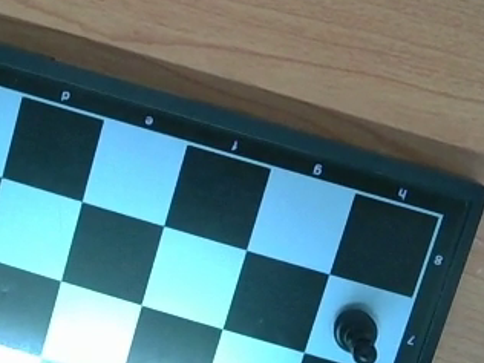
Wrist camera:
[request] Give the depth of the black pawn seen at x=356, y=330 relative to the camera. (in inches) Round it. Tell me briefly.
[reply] Roughly 8 in from the viewpoint.
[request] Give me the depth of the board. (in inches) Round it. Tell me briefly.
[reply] The camera is 9 in from the board.
